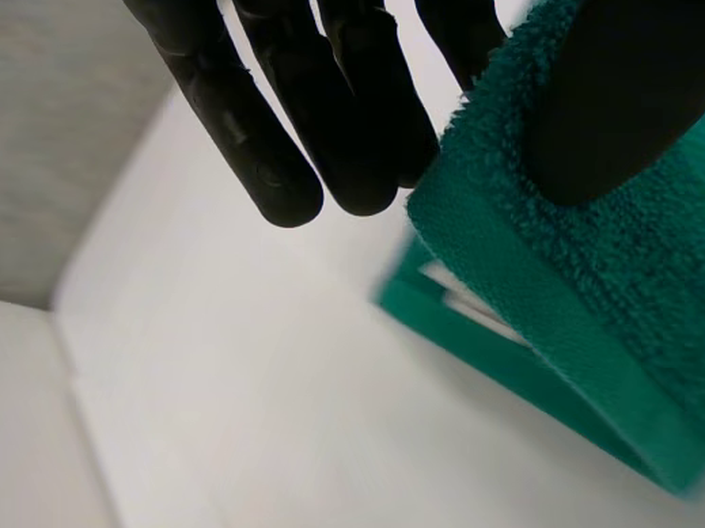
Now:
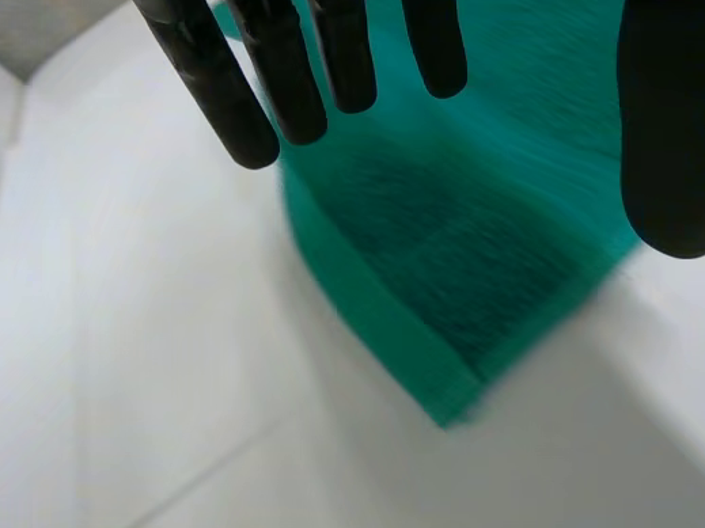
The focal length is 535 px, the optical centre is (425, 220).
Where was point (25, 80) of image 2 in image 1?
[48, 308]
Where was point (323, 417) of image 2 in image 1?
[428, 496]
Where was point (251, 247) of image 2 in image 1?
[319, 391]
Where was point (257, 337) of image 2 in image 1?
[355, 457]
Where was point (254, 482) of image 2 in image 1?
out of view
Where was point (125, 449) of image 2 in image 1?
out of view
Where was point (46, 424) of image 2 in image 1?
out of view
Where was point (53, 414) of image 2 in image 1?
out of view
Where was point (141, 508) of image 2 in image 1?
out of view
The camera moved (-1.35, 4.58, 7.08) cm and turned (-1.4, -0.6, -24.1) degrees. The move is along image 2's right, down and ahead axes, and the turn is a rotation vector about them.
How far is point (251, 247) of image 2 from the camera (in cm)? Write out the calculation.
Match in image 1: (319, 391)
Lens distortion: small
With the camera's turn undone = (319, 391) rotated by (1.4, 0.6, 24.1) degrees = (268, 320)
Parallax in y = 320 - 247 = 73 px
Pixels from centre = 320 - 220 = 100 px
Depth = (focal length * move down - pixels from centre * move ahead) / parallax = (535 * 4.58 - 100 * 7.08) / 73 = (2450.3 - 708) / 73 = 1742.3 / 73 = 23.9 cm
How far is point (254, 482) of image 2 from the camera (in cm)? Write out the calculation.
Match in image 1: out of view, so can't triangulate
Depth ≈ 16.8 cm
